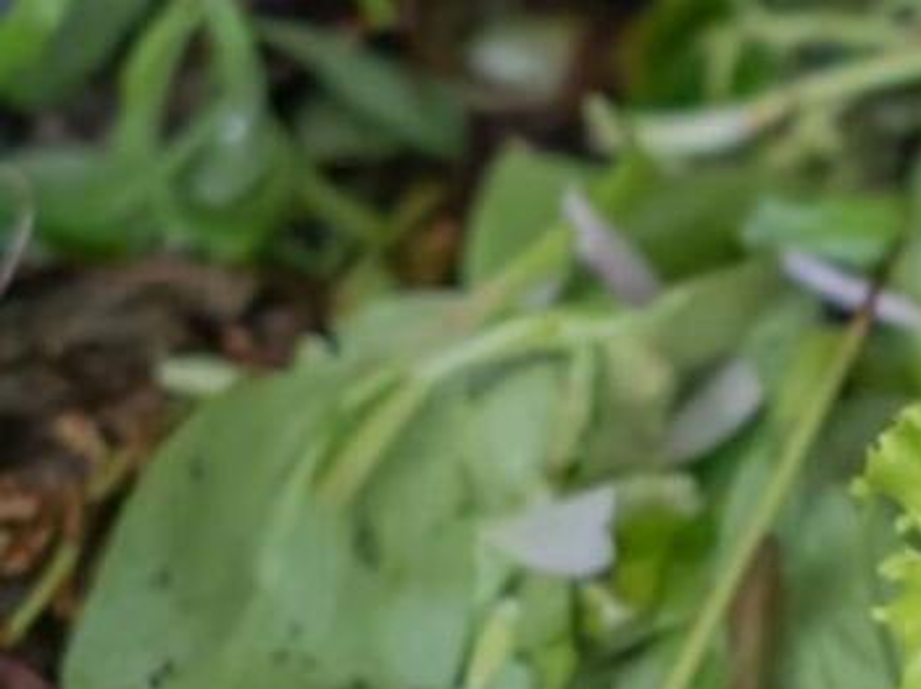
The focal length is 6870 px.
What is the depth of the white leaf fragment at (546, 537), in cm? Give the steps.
Opposite edges: (489, 538), (618, 506)
True size ~ 2.1 cm
Size in pixels = sqrt((618 - 489)**2 + (538 - 506)**2) = 133 px
Depth = focal length * true size / size in pixels = 6870 * 2.1 / 133 = 108.5 cm
